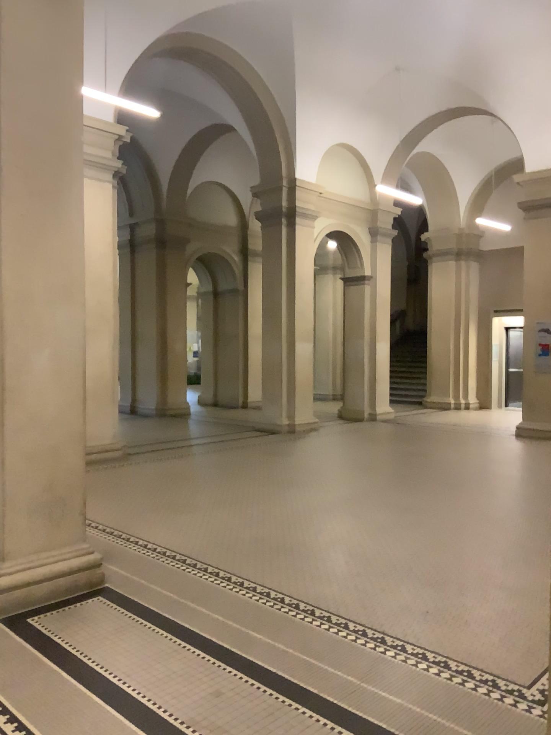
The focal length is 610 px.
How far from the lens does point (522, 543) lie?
480 centimetres

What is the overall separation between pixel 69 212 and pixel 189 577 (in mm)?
2542

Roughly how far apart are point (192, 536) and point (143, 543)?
38 cm

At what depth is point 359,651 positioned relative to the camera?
124 inches

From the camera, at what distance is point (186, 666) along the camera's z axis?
3006mm

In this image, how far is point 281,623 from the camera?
137 inches

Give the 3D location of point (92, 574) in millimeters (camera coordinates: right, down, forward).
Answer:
(-1189, 1399, 3998)

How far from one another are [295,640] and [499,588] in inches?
60.0

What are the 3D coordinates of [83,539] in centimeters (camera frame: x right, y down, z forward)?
(-130, 123, 417)

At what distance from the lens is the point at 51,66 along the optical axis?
3.86 m

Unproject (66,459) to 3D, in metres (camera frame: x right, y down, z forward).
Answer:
(-1.35, 0.65, 3.96)

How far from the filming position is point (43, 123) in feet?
12.5

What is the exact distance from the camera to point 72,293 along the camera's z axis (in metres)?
3.95

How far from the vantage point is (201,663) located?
9.95ft

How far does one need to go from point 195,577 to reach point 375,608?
1245 mm

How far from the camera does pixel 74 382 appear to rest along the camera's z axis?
3984 mm

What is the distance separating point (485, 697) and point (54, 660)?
207 cm
